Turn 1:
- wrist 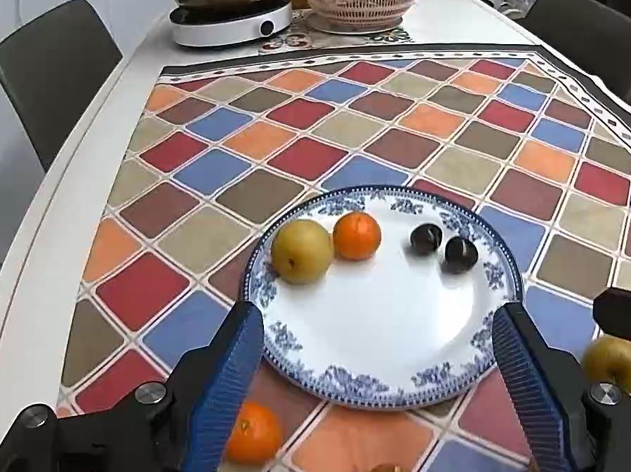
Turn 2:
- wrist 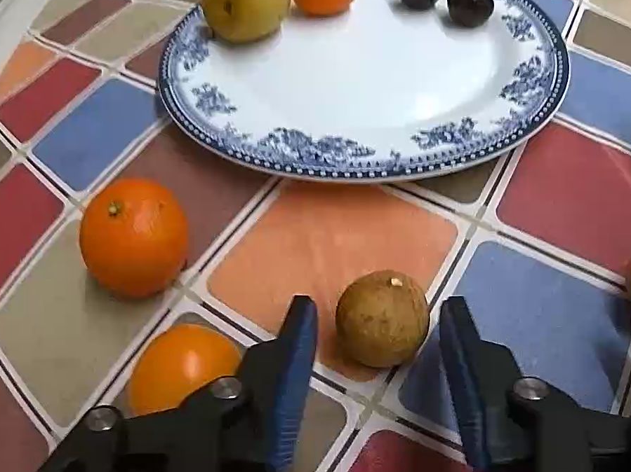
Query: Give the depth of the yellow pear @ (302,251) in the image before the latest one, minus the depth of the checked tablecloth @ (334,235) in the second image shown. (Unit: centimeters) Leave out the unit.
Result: 15.9
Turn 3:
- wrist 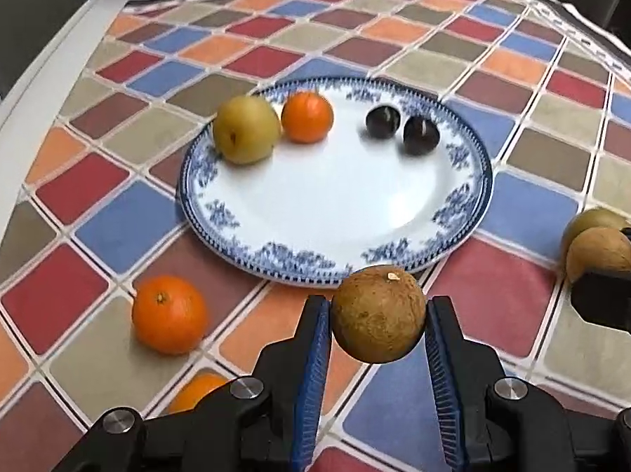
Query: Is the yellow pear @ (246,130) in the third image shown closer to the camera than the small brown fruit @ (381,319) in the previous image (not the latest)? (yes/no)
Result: No.
